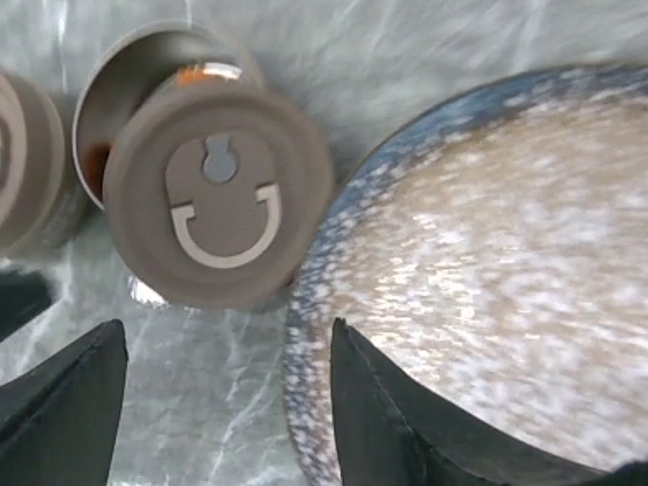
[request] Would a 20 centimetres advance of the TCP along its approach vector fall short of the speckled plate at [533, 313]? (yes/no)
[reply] No.
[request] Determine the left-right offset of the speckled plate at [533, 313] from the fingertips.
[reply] 14 centimetres to the right.
